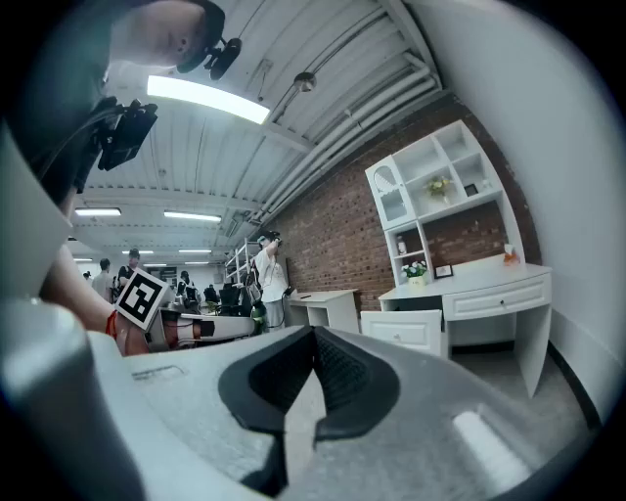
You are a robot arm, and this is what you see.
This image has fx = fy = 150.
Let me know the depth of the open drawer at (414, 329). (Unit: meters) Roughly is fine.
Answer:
approximately 0.53 meters
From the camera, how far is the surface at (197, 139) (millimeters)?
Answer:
approximately 1410 millimeters
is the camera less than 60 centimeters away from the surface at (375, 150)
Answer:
nope
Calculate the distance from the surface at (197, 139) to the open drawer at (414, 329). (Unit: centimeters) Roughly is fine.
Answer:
approximately 290 centimeters
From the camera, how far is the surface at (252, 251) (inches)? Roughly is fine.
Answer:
approximately 128 inches
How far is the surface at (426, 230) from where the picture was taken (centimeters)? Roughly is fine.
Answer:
approximately 120 centimeters
